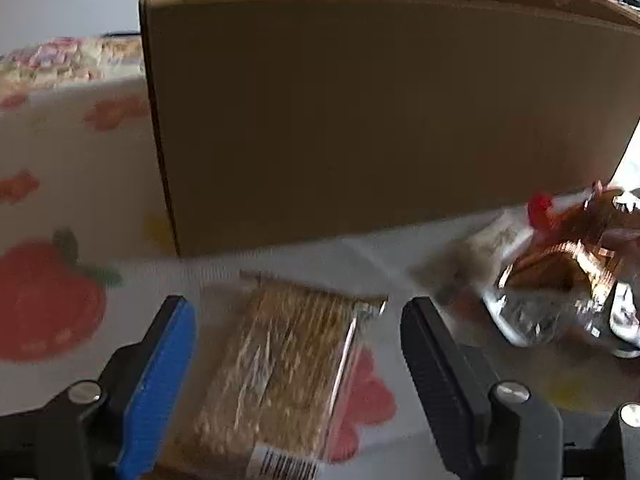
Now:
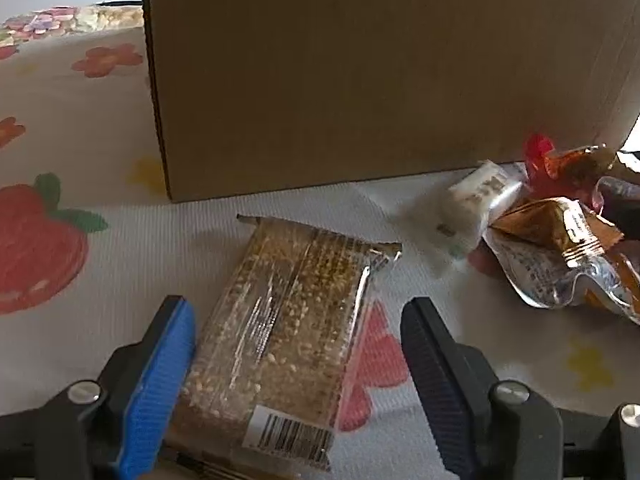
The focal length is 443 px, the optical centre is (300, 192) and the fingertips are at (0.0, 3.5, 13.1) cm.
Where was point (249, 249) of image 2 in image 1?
[250, 306]
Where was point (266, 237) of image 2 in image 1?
[264, 295]
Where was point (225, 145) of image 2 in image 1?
[228, 211]
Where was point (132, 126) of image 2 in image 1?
[142, 182]
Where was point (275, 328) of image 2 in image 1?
[273, 377]
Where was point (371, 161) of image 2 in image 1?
[365, 216]
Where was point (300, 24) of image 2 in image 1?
[294, 107]
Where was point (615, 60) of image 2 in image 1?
[599, 106]
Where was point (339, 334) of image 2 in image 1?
[328, 381]
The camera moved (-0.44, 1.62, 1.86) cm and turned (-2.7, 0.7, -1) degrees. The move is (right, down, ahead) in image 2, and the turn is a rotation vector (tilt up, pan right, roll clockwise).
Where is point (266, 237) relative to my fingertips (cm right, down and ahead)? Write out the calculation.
Match in image 1: (264, 295)
Lens distortion: small
With the camera's turn undone = (264, 295) rotated by (2.7, -0.7, 1) degrees = (257, 273)
Disparity in y = 273 − 237 = 36 px
Pixels from centre = 273 − 192 = 81 px
Depth = (focal length × move down − pixels from centre × move ahead) ÷ disparity = (443 × 1.62 − 81 × 1.86) ÷ 36 = (717.66 − 150.66) ÷ 36 = 567 ÷ 36 = 15.8 cm
Right of the camera = (x − centre x) × depth ÷ focal length = (266 − 300) × 15.8 ÷ 443 = -1.2 cm
Down from the camera = (y − centre y) × depth ÷ focal length = (237 − 192) × 15.8 ÷ 443 = 1.6 cm
From the fingertips = (right, down, depth) − fingertips = (-1.2, 1.6, 15.8) − (0.0, 3.5, 13.1) = (-1.2, -1.9, 2.7) cm
Would closing now pinch that exact spot? no
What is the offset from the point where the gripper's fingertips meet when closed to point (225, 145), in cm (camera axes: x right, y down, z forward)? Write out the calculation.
Match in image 1: (228, 211)
Lens distortion: small
With the camera's turn undone = (228, 211) rotated by (2.7, -0.7, 1) degrees = (222, 189)
Disparity in y = 189 − 145 = 44 px
Pixels from centre = 189 − 192 = -3 px
Depth = (focal length × move down − pixels from centre × move ahead) ÷ disparity = (443 × 1.62 − (-3) × 1.86) ÷ 44 = (717.66 − (-5.58)) ÷ 44 = 723.24 ÷ 44 = 16.4 cm
Right of the camera = (x − centre x) × depth ÷ focal length = (225 − 300) × 16.4 ÷ 443 = -2.8 cm
Down from the camera = (y − centre y) × depth ÷ focal length = (145 − 192) × 16.4 ÷ 443 = -1.7 cm
From the fingertips = (right, down, depth) − fingertips = (-2.8, -1.7, 16.4) − (0.0, 3.5, 13.1) = (-2.8, -5.2, 3.3) cm
Would closing now pinch that exact spot? no
